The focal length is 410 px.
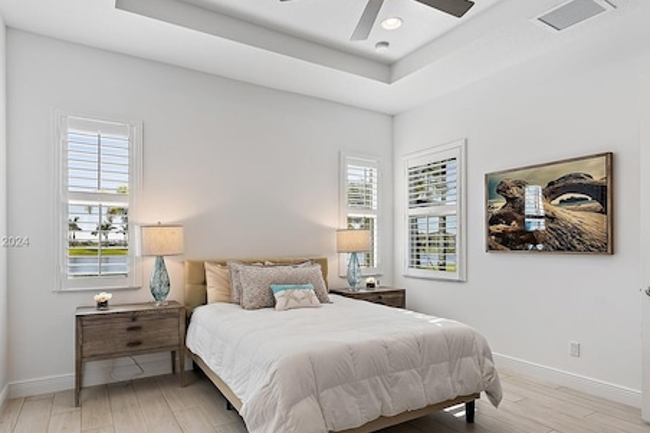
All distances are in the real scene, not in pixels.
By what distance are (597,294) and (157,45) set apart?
13.8 ft

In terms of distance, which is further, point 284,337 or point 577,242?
point 577,242

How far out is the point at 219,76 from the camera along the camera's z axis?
4.19m

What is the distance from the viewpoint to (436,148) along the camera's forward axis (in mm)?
4843

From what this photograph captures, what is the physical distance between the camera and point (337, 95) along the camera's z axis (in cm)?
480

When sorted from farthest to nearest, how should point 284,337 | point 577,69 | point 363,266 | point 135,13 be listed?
point 363,266 > point 577,69 > point 135,13 > point 284,337

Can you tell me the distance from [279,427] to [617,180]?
10.2 ft

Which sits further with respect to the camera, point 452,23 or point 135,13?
point 452,23

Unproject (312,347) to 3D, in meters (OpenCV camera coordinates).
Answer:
(-0.07, 0.71, 2.18)

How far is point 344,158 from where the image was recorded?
503 cm

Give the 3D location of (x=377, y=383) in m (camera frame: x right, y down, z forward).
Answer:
(0.29, 0.95, 2.28)

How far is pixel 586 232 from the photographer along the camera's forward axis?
3.43 m

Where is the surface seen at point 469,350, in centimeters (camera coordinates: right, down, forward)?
(94, 88, 268)

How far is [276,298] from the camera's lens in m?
3.46

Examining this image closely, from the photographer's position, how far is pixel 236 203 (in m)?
4.20

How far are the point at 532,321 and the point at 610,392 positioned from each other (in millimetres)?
781

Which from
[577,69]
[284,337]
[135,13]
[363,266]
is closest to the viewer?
[284,337]

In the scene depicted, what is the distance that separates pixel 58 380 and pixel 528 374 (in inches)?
163

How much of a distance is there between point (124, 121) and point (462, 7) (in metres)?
2.85

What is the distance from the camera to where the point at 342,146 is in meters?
5.04

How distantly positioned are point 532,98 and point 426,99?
1302 millimetres

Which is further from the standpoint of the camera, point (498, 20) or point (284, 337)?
point (498, 20)

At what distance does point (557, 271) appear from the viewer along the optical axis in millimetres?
3665
